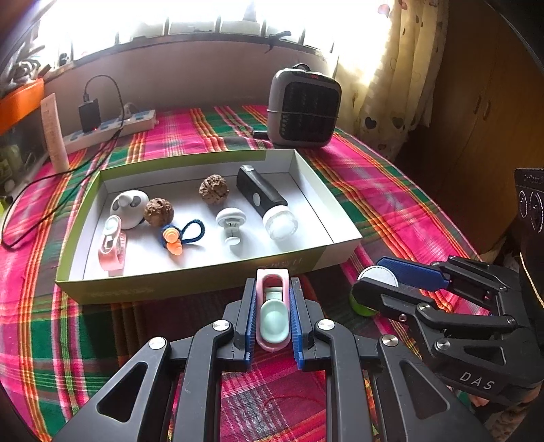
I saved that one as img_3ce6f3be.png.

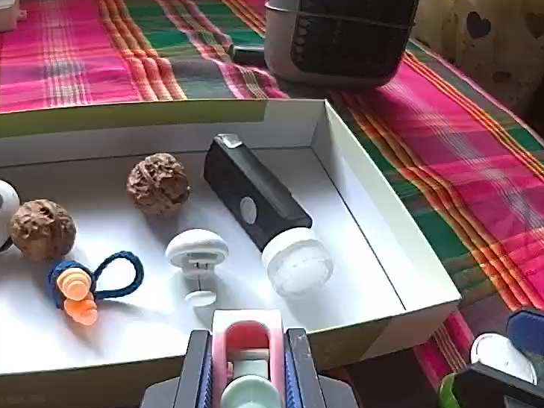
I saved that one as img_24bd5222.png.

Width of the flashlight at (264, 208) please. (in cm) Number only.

2.8

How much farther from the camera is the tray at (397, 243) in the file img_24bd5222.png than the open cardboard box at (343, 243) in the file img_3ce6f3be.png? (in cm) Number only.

5.6

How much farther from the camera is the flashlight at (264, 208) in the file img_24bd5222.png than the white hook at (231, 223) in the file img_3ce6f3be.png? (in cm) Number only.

3.4

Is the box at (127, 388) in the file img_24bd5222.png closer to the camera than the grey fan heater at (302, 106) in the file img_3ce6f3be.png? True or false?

true

